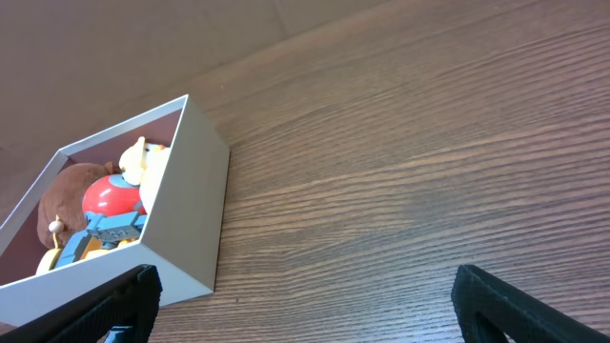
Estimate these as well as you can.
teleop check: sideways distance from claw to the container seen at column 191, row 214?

left 3.9 inches

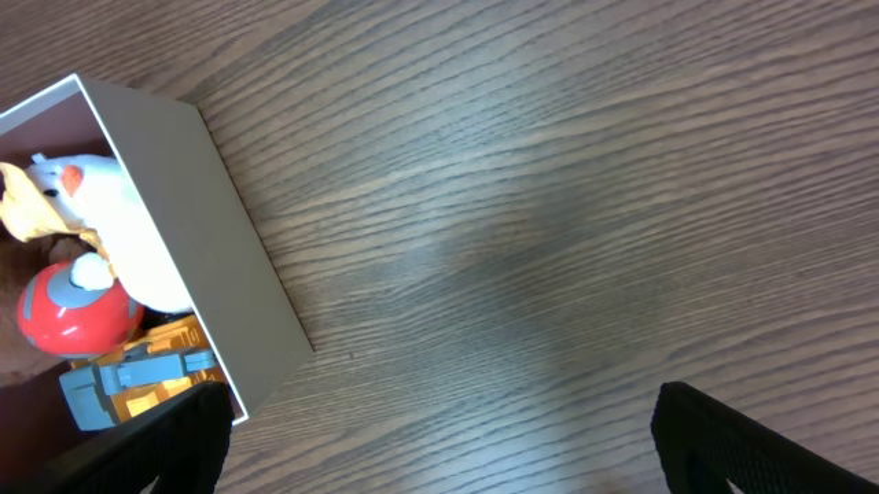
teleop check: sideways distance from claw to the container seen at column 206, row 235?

left 5.2 inches

